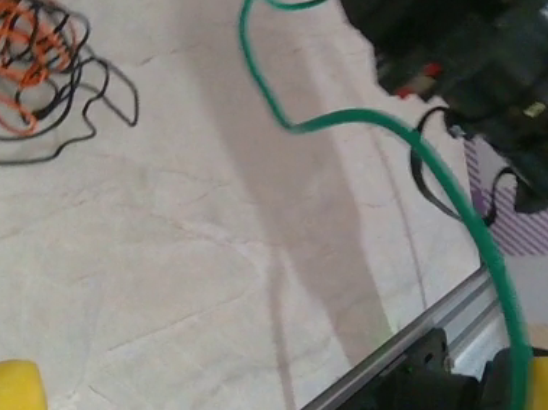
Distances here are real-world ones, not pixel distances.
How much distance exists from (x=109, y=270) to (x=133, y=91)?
0.093 meters

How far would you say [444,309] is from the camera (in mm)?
580

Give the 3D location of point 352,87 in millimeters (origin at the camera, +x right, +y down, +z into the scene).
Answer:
(65, -98, 467)

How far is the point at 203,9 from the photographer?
33.9cm

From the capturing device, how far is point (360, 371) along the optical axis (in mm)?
451

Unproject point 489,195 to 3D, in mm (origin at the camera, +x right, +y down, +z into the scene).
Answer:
(273, -12, 718)

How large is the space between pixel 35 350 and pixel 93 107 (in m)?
0.115

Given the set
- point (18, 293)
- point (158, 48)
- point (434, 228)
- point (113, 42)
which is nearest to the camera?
point (18, 293)

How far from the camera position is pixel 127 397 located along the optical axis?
28.4 cm

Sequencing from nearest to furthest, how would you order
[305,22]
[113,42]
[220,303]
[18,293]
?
[18,293]
[113,42]
[220,303]
[305,22]

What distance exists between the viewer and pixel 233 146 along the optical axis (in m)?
0.352

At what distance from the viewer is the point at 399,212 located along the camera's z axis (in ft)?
1.695

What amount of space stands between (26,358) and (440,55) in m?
0.210

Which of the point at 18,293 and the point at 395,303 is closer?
the point at 18,293

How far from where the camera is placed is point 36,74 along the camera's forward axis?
24.4 cm

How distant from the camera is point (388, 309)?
0.488 meters

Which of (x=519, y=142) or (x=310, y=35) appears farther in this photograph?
(x=310, y=35)

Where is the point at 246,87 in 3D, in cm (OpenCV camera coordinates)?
(-1.8, -7.7, 36.6)

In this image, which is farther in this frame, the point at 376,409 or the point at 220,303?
the point at 376,409

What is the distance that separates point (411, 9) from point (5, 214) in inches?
7.44

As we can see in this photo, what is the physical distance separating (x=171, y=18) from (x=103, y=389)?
20.0cm

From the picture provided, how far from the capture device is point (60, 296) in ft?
0.849

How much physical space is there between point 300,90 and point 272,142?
2.10 inches
